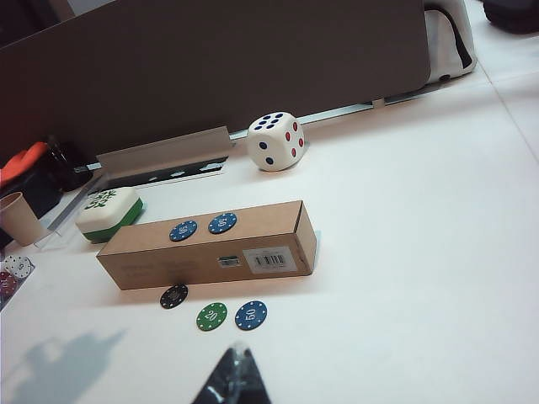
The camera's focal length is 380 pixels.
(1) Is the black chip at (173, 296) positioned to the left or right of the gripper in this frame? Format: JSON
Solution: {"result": "left"}
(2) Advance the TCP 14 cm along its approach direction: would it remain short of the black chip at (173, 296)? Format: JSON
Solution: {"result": true}
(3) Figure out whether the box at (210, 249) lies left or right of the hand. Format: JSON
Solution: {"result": "left"}
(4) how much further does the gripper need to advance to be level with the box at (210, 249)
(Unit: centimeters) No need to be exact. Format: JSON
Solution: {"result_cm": 31}
